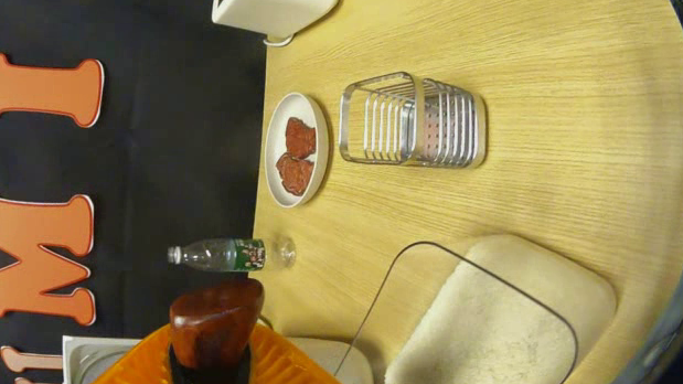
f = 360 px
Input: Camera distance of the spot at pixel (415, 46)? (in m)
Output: Somewhere near 0.384 meters.
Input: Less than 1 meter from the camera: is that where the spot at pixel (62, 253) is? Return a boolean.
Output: True
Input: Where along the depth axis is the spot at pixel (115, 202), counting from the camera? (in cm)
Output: 63.9 centimeters.
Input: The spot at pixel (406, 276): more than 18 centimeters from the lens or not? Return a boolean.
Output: True
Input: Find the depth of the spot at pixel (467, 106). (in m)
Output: That's 0.297 meters.
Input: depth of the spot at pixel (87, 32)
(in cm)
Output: 52.7 centimeters from the camera.
